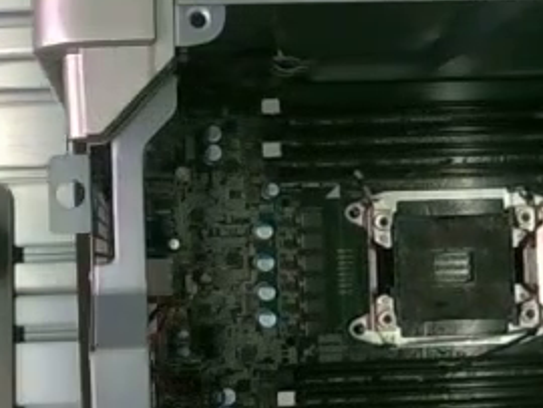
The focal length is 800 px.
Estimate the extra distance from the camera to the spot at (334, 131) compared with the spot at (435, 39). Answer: 5.5 cm.
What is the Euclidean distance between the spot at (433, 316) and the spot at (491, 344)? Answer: 3.2 cm.
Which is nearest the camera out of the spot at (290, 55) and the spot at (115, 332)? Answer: The spot at (115, 332).
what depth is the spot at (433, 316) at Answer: 39.4 cm.
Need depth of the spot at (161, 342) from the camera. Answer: 37.3 cm.
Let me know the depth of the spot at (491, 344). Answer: 39.8 cm.
